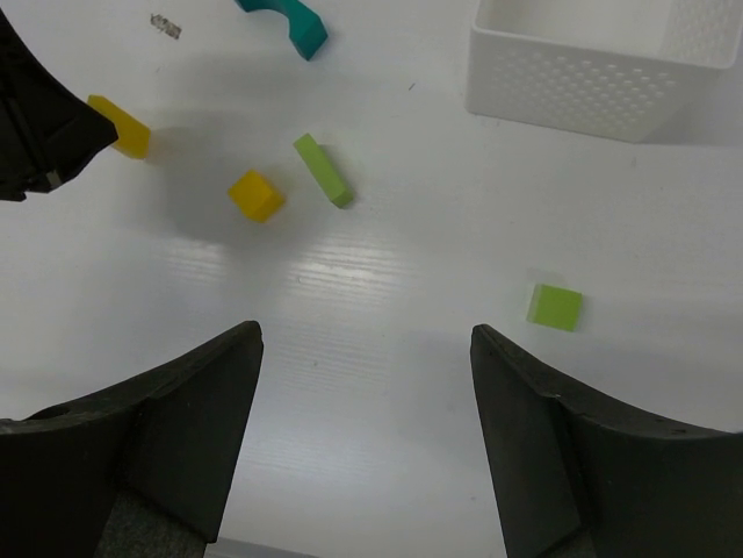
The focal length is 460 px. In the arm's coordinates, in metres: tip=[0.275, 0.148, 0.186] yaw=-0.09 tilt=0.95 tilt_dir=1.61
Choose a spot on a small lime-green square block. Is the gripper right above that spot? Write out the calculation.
Small lime-green square block: pixel (555, 307)
Spot straight below the gripper: (419, 320)
Error right in the picture ≈ 0.088 m
Error up in the picture ≈ 0.009 m
Picture right, in the arm's axes = (cos(yaw), sin(yaw)) = (cos(-0.09), sin(-0.09)) = (0.996, -0.090)
Picture up, in the arm's axes = (-sin(yaw), cos(yaw)) = (0.090, 0.996)
Move = error right · picture right + error up · picture up = 0.088 · (0.996, -0.090) + 0.009 · (0.090, 0.996) = (0.088, 0.001) m
New position = tip + move = (0.275, 0.148) + (0.088, 0.001) = (0.363, 0.149) m
Length of the move = √(0.088² + 0.001²) = 0.088 m
Lined up (within 0.02 m)? 0.088 ≥ 0.02, so no
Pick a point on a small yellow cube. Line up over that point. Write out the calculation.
Small yellow cube: pixel (259, 200)
Spot straight below the gripper: (419, 320)
Error right in the picture ≈ -0.107 m
Error up in the picture ≈ 0.083 m
Picture right, in the arm's axes = (cos(yaw), sin(yaw)) = (cos(-0.09), sin(-0.09)) = (0.996, -0.090)
Picture up, in the arm's axes = (-sin(yaw), cos(yaw)) = (0.090, 0.996)
Move = error right · picture right + error up · picture up = -0.107 · (0.996, -0.090) + 0.083 · (0.090, 0.996) = (-0.099, 0.092) m
New position = tip + move = (0.275, 0.148) + (-0.099, 0.092) = (0.176, 0.240) m
Length of the move = √((-0.099)² + 0.092²) = 0.135 m
Lined up already (within 0.02 m)? 0.135 ≥ 0.02, so no
